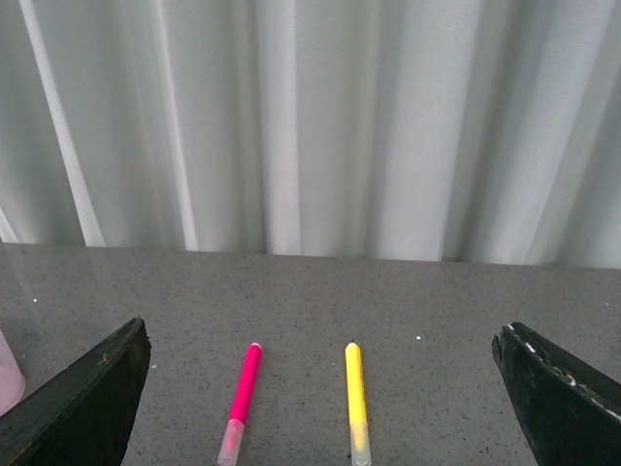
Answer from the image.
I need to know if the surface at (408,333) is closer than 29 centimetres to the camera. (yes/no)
no

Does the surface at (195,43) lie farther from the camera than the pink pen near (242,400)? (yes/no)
yes

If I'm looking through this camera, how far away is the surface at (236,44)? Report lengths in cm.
54.0 centimetres

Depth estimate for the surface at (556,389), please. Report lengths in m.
0.083 metres

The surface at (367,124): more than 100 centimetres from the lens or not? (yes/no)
no

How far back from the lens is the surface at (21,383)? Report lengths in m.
0.412 metres

